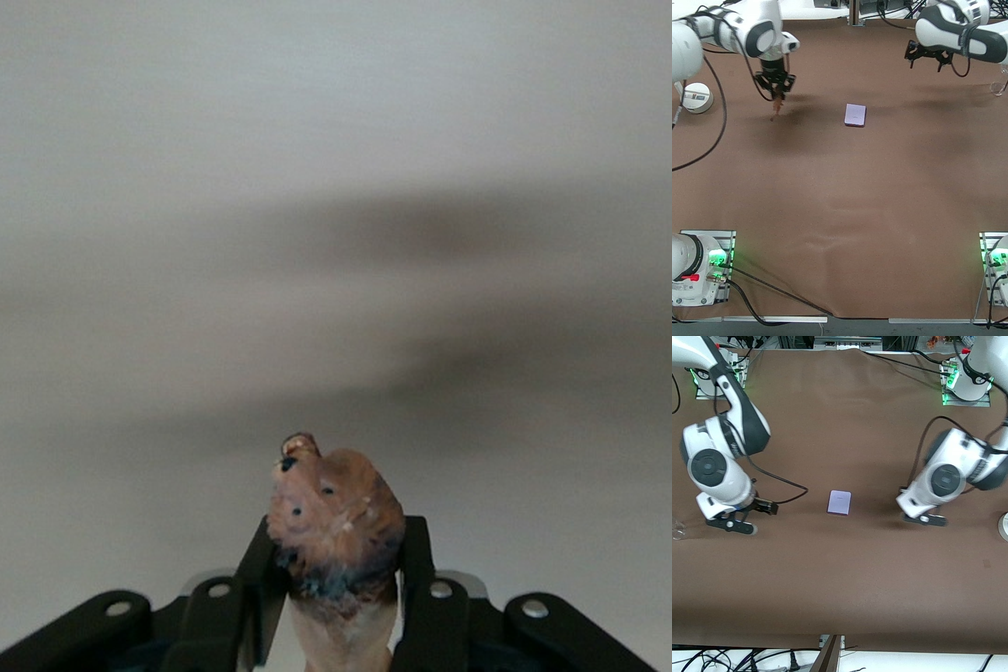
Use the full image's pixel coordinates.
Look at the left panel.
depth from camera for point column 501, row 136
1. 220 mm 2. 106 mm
1.
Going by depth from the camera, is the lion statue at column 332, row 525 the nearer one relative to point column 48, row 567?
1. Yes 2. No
1.
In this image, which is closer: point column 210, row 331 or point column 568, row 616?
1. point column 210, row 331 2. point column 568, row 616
2.
